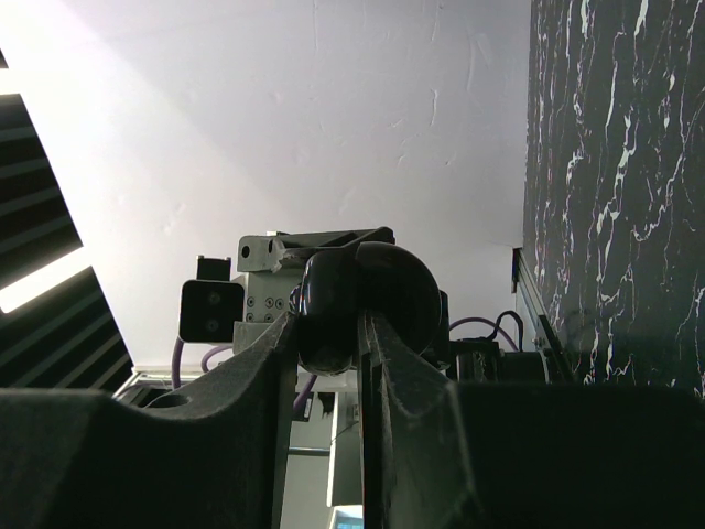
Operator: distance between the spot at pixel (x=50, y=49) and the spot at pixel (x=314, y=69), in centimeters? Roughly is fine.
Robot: 49
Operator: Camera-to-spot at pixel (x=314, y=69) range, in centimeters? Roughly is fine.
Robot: 72
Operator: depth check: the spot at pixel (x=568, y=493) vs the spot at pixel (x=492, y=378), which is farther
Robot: spot at pixel (x=492, y=378)
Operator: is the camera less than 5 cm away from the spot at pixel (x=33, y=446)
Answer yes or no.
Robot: yes
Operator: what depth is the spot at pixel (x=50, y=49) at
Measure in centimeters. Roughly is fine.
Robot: 77
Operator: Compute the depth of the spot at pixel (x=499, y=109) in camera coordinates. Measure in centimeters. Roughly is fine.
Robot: 69
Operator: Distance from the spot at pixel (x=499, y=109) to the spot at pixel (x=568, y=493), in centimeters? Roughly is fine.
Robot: 75
